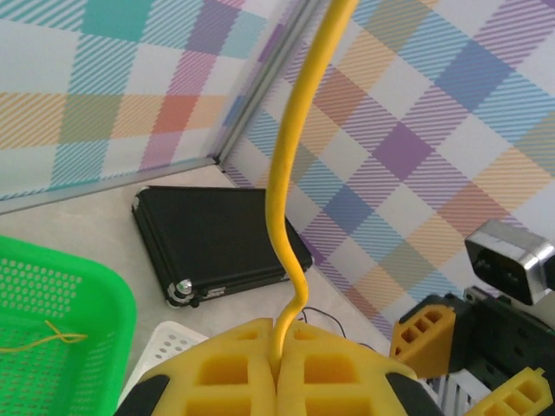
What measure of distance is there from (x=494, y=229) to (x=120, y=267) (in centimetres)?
48.1

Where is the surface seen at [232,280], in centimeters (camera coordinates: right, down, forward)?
(-6.2, 11.2, 53.4)

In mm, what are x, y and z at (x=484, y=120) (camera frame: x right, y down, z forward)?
(378, -158, 602)

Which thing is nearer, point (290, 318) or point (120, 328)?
point (290, 318)

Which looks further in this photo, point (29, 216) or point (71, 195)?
point (71, 195)

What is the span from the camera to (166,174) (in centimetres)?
74.1

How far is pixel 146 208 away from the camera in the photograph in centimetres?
54.2

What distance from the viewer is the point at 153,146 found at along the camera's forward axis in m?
0.687

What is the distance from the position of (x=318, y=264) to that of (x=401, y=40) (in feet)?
1.715

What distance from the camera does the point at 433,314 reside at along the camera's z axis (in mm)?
248

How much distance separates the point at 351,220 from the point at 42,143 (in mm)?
605

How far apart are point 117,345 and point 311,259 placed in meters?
0.403

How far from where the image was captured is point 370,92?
68.8 cm

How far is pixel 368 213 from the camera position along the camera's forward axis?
0.758 meters

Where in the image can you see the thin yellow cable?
[285, 173]

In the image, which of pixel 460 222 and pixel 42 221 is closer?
pixel 42 221

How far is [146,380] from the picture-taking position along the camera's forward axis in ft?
0.203

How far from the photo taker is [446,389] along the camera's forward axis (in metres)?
0.715
